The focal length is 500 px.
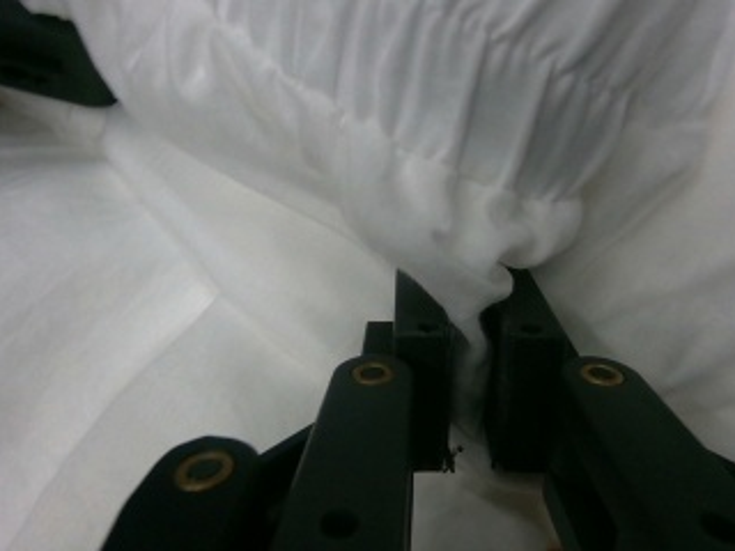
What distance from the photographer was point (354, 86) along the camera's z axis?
0.304 feet

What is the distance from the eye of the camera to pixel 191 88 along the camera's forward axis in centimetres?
11.1

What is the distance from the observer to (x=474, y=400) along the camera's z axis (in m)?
0.086

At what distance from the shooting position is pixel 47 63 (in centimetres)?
12.0

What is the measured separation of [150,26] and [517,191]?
89mm

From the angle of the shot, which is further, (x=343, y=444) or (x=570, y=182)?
(x=570, y=182)

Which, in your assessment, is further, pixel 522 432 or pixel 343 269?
pixel 343 269

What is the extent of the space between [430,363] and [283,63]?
0.215 feet

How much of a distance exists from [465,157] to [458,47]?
0.73 inches

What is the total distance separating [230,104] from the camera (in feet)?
0.356

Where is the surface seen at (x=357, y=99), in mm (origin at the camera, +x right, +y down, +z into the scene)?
(-2, -33, 93)

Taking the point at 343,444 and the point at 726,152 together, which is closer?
the point at 343,444

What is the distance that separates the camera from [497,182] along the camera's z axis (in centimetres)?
8.8

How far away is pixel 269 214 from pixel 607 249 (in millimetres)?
83

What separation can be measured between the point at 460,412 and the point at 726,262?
2.49 inches

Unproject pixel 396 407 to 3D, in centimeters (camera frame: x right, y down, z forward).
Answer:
(0.4, 1.7, 6.3)

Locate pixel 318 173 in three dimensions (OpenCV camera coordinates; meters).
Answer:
(-0.010, -0.021, 0.104)

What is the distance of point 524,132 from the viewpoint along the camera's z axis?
0.283ft

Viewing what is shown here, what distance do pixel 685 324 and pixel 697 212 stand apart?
0.086 feet

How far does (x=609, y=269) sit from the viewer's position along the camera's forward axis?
107 millimetres

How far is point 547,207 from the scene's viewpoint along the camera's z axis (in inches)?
3.54
